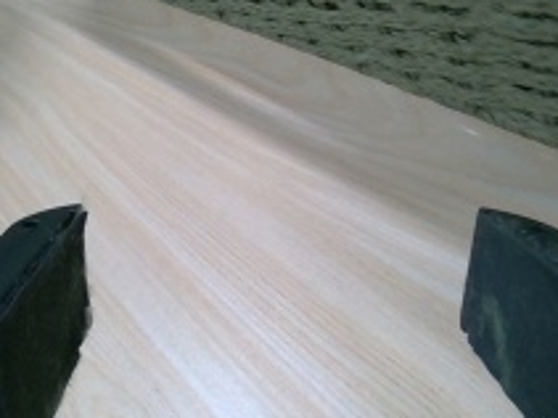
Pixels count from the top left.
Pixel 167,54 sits 32 cm from the camera.
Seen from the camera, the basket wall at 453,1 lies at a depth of 16 cm.
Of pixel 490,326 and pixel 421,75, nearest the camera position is pixel 490,326.
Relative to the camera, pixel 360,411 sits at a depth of 18 cm.
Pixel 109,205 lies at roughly 29 cm from the camera.
